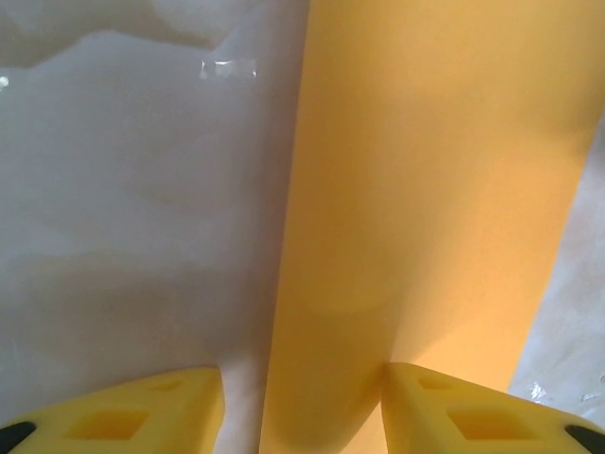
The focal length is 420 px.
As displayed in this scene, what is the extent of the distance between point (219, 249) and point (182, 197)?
1.3cm

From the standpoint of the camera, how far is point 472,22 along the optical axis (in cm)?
8.1

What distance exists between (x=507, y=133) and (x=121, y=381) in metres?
0.098

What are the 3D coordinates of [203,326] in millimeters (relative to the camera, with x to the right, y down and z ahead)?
(-20, 20, 86)

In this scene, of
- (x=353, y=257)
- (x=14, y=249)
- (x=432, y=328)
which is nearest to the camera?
(x=14, y=249)

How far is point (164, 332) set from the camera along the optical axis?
0.273 ft

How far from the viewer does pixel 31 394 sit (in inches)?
3.03

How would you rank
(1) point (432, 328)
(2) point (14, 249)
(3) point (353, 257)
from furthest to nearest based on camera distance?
(1) point (432, 328)
(3) point (353, 257)
(2) point (14, 249)

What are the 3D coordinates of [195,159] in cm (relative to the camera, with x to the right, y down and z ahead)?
(-1.9, -1.2, 7.3)

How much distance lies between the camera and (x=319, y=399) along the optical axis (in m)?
0.098

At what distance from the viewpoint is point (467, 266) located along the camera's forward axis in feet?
0.347

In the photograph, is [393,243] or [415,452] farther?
[393,243]

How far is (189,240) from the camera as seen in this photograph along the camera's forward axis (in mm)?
78

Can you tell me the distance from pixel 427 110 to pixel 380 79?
13 millimetres

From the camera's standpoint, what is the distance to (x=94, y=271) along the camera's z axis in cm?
7.3

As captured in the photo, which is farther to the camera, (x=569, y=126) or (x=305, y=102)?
(x=569, y=126)

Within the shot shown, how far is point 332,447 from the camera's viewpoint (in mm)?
105

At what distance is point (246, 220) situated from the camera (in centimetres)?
8.1

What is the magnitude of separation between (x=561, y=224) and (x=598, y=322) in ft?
0.174

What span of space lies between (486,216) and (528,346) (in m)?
0.059

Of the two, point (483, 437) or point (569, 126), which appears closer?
point (483, 437)

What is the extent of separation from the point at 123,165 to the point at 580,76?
103 millimetres

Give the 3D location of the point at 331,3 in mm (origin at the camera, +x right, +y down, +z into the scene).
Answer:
(5, -37, 70)
